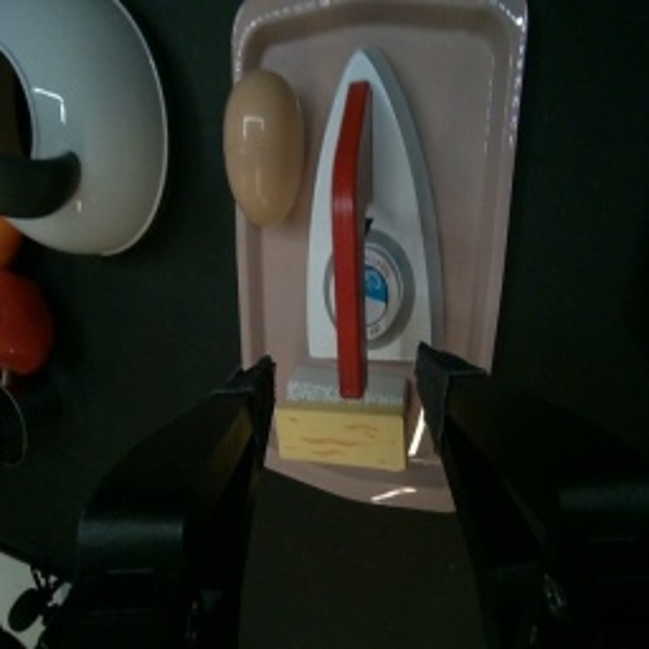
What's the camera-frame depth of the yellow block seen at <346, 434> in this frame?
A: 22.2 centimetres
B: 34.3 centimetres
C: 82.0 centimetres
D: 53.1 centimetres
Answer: A: 22.2 centimetres
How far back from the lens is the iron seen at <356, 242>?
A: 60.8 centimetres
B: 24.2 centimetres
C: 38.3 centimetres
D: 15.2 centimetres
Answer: D: 15.2 centimetres
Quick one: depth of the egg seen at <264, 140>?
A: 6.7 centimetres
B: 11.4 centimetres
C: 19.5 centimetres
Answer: C: 19.5 centimetres
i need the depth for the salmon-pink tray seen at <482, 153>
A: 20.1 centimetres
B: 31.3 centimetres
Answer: A: 20.1 centimetres
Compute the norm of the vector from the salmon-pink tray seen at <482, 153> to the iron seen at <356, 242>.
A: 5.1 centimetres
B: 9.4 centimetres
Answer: B: 9.4 centimetres
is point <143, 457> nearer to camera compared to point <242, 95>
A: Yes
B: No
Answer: A: Yes
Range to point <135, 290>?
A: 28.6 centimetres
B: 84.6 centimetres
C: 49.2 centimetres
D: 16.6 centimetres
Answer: A: 28.6 centimetres
